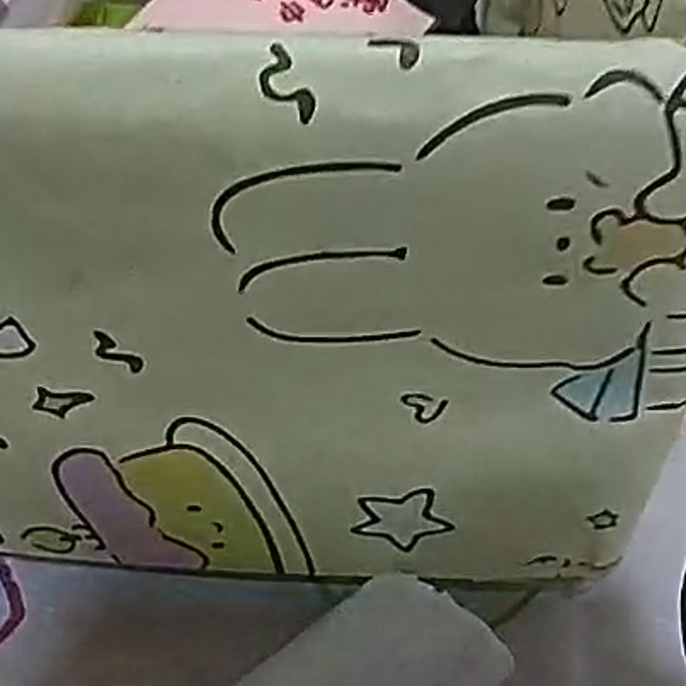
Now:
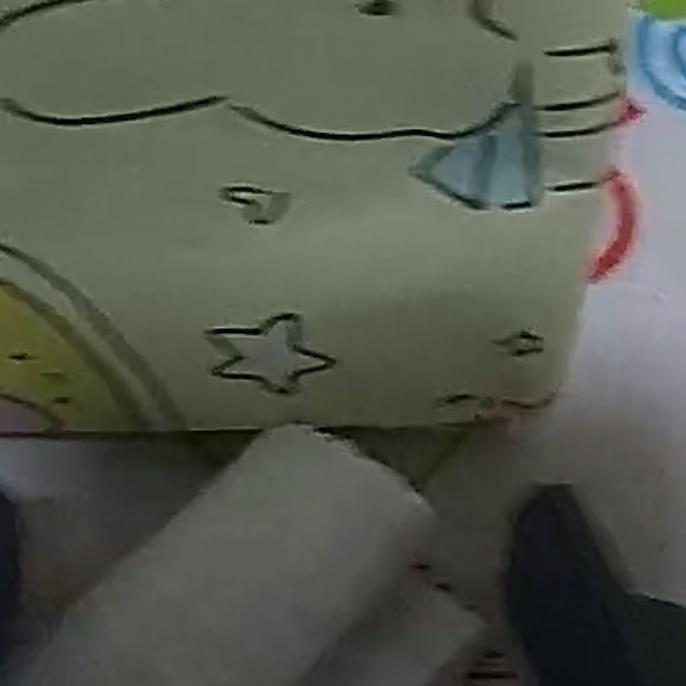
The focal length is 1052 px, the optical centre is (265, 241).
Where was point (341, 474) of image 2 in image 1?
[441, 617]
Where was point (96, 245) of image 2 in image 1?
[287, 429]
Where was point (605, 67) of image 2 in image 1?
out of view
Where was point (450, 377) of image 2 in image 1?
[540, 542]
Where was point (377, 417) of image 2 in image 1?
[472, 572]
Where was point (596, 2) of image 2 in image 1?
out of view
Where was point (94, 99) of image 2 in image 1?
[323, 325]
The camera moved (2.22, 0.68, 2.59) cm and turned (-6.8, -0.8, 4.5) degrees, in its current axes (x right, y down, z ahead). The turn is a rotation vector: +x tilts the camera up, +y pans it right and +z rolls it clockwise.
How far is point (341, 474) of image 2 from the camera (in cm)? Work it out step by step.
Match in image 1: (441, 617)
Lens distortion: too large to triangulate
Depth by eye ≈ 11.3 cm
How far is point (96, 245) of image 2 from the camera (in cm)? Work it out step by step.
Match in image 1: (287, 429)
Lens distortion: small
Without the rotation = (287, 429) rotated by (6.8, 0.8, -4.5) degrees = (311, 300)
Shift in x = 311 − 96 = 215 px
Pixels from centre = 311 − 265 = 46 px
Depth = (focal length × move right − pixels from centre × move ahead) / shift = (1052 × 2.22 − 46 × 2.59) / 215 = (2335.44 − 119.14) / 215 = 2216.3 / 215 = 10.3 cm
